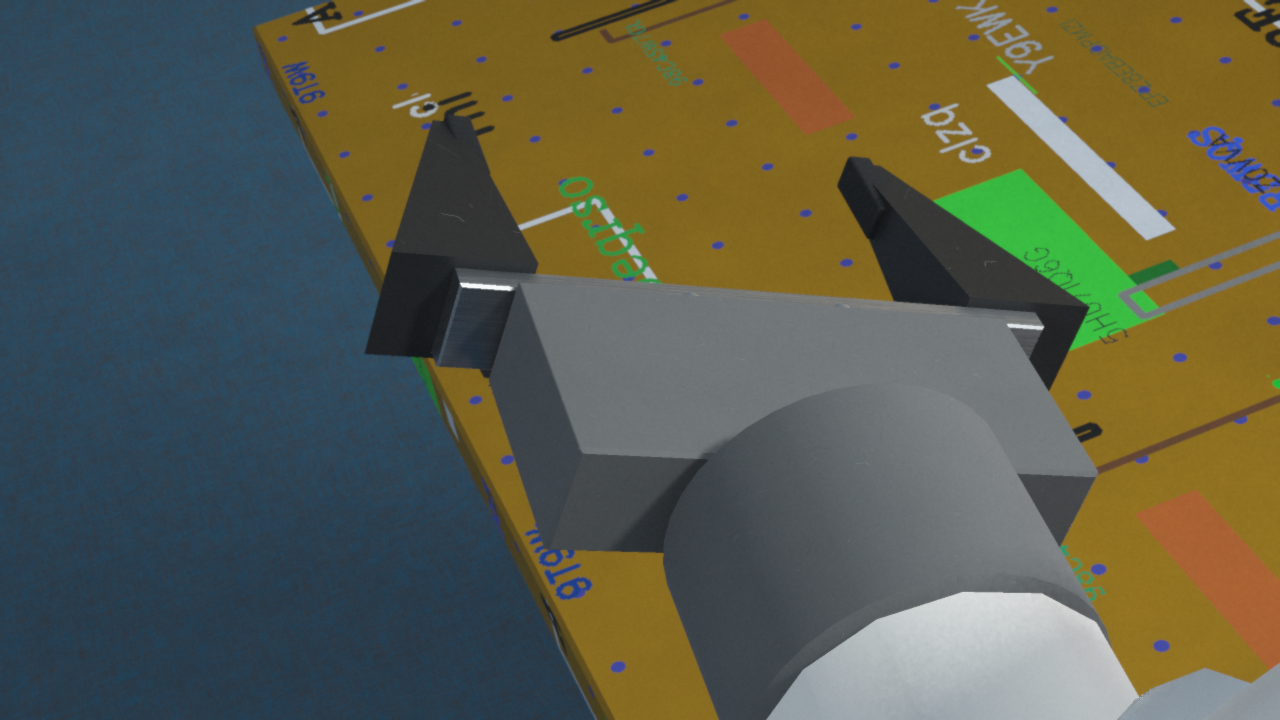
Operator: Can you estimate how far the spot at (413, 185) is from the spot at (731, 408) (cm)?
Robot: It comes to 8.7 cm.
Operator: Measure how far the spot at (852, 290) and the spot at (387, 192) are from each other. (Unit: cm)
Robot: About 24.3 cm, straight-line.
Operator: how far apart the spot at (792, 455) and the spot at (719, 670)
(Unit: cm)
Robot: Approximately 3.9 cm.
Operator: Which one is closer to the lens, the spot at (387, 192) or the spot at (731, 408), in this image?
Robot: The spot at (731, 408) is nearer the lens.
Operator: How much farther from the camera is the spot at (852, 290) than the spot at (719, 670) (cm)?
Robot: The gap is 56.4 cm.
